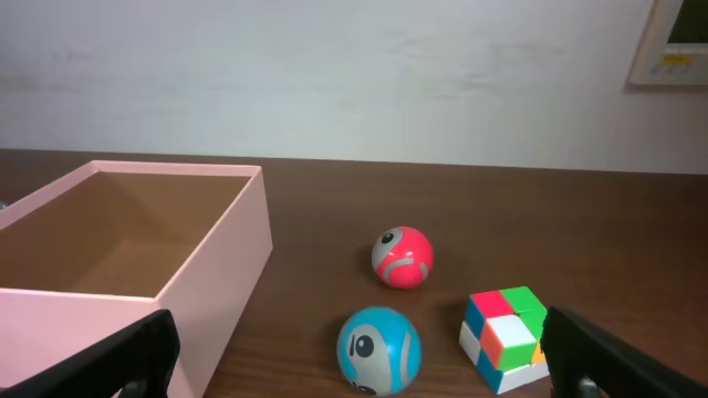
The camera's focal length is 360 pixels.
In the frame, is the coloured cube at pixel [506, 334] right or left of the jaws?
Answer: right
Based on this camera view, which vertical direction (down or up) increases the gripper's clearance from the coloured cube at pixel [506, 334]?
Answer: up
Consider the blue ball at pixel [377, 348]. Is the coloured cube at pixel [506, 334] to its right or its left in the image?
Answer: right
